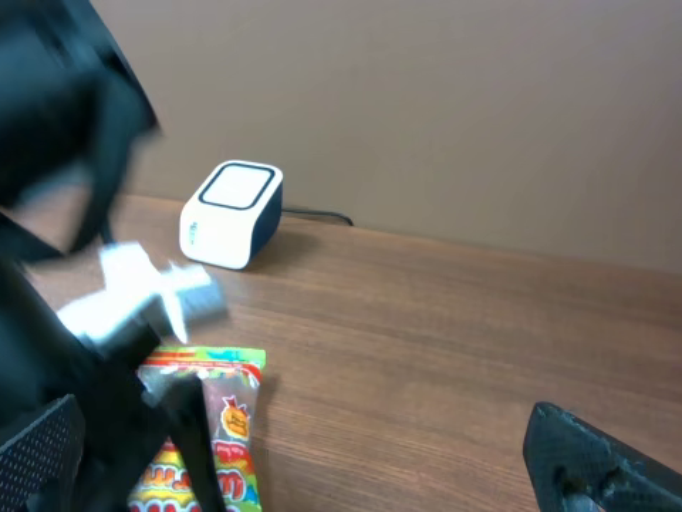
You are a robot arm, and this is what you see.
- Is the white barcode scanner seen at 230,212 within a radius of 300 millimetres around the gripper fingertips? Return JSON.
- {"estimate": false}
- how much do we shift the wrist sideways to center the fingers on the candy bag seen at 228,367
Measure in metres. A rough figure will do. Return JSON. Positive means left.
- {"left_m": 0.05}
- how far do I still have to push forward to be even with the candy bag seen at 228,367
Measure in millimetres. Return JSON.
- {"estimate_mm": 190}
